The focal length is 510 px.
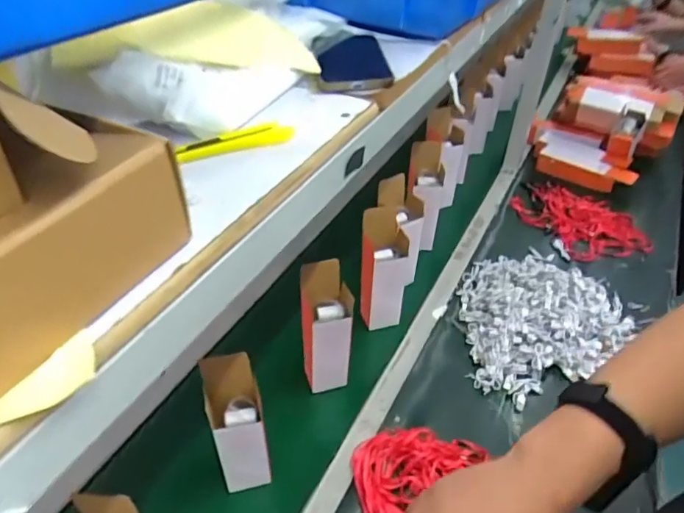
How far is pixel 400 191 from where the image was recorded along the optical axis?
93.8 centimetres

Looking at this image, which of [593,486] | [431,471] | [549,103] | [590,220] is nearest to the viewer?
[593,486]

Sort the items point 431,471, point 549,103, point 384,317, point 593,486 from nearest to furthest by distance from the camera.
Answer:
point 593,486
point 431,471
point 384,317
point 549,103

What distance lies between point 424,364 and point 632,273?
0.47 metres

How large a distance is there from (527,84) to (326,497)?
3.291 feet

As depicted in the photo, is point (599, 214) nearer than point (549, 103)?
Yes

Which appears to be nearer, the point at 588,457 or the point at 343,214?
the point at 588,457

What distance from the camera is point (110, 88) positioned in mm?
432

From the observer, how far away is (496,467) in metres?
0.42

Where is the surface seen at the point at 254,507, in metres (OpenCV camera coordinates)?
(-0.168, 0.479, 0.975)

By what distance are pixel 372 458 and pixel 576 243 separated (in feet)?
2.15

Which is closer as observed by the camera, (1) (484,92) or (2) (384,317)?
(2) (384,317)

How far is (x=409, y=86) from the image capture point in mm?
523

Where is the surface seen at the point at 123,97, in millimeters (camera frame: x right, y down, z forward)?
(-185, -135, 434)

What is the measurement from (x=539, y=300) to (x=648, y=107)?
56.0cm

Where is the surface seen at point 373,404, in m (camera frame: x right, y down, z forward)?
(0.054, 0.249, 0.860)

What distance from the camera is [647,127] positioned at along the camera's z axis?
1170 millimetres

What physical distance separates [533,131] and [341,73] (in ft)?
2.75

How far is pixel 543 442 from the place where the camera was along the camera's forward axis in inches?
16.37

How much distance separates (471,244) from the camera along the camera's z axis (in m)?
1.14

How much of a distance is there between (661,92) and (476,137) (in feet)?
1.79

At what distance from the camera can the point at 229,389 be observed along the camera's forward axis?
2.153 ft

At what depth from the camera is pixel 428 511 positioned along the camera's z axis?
0.40 m
